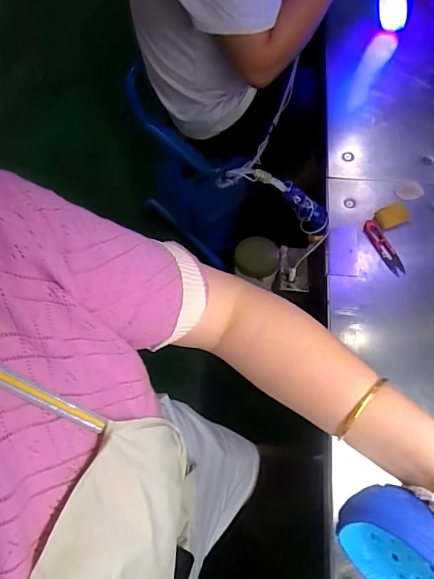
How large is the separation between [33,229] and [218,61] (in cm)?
75.2

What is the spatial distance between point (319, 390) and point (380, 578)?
5.54 inches

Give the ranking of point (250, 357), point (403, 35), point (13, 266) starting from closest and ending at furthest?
1. point (13, 266)
2. point (250, 357)
3. point (403, 35)

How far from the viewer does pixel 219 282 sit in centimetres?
35.8

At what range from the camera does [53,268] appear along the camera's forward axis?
226 millimetres

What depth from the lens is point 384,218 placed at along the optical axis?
0.704 meters

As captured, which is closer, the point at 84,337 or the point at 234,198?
the point at 84,337

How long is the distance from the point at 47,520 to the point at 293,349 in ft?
0.647

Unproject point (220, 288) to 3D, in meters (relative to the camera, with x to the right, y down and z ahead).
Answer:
(0.003, -0.001, 0.355)

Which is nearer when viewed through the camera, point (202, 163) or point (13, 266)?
point (13, 266)

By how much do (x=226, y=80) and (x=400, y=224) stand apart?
0.450 metres

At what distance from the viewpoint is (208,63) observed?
2.813ft

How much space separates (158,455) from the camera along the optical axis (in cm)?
29.9

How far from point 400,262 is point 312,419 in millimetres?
404

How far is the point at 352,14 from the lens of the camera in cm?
97.2

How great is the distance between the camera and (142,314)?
289mm

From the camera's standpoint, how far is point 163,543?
0.952ft

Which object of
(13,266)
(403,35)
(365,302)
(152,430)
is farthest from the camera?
(403,35)

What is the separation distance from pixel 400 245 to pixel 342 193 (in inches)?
5.19

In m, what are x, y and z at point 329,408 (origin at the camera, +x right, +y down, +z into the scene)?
(0.086, 0.091, 0.338)

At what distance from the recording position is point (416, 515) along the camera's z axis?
29.9 cm

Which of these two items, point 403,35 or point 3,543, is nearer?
point 3,543

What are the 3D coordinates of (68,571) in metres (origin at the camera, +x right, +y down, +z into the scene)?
(-0.076, 0.145, 0.231)
